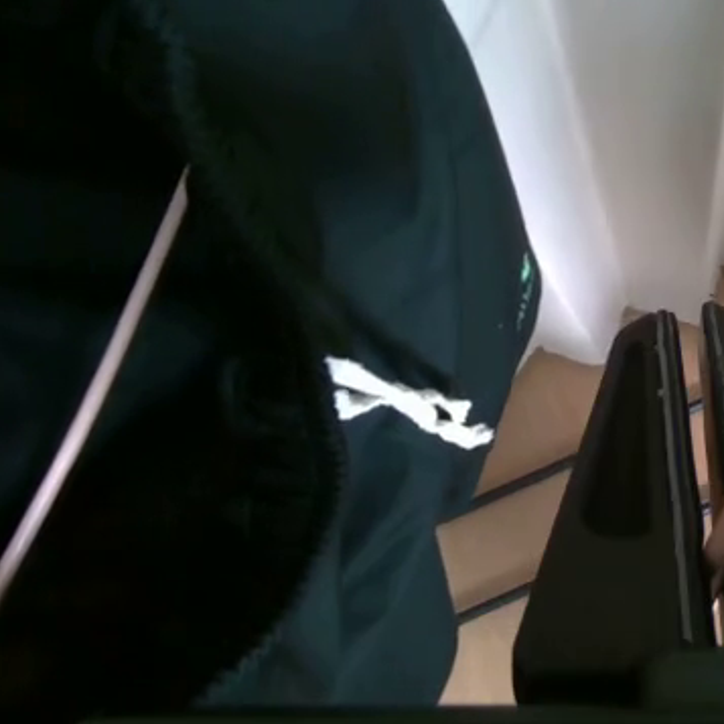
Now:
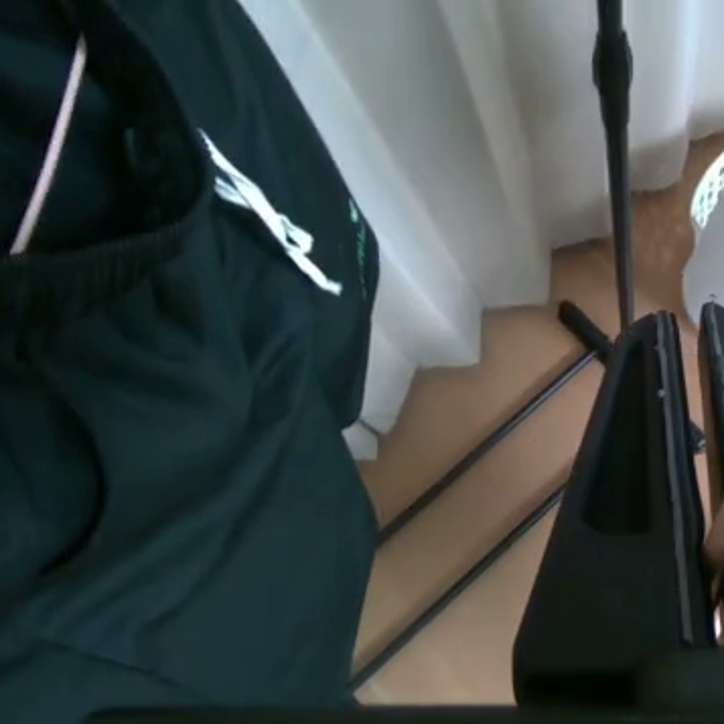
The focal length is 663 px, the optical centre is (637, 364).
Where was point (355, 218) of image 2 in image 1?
[526, 274]
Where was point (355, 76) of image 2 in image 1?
[580, 73]
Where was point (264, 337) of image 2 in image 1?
[373, 522]
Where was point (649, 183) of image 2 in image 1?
out of view
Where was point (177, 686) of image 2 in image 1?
out of view
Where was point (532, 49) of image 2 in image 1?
out of view
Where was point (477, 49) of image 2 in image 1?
out of view
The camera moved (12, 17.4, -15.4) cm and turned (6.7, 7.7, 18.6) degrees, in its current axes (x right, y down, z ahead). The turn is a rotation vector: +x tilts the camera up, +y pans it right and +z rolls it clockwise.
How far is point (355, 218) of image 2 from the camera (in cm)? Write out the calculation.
Match in image 1: (526, 274)
Lens distortion: small
Without the rotation = (526, 274) rotated by (-6.7, -7.7, -18.6) degrees = (423, 405)
Shift in y = 405 - 218 = 187 px
Pixels from centre = 405 - 364 = 41 px
Depth = (focal length · move down - pixels from centre · move ahead) / shift = (663 · 17.4 - 41 · (-15.4)) / 187 = (11536.2 - (-631.4)) / 187 = 12167.6 / 187 = 65.1 cm
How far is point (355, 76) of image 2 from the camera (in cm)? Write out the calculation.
Match in image 1: (580, 73)
Lens distortion: small
Without the rotation = (580, 73) rotated by (-6.7, -7.7, -18.6) degrees = (417, 200)
Shift in y = 200 - 76 = 124 px
Pixels from centre = 200 - 364 = -164 px
Depth = (focal length · move down - pixels from centre · move ahead) / shift = (663 · 17.4 - (-164) · (-15.4)) / 124 = (11536.2 - 2525.6) / 124 = 9010.6 / 124 = 72.7 cm
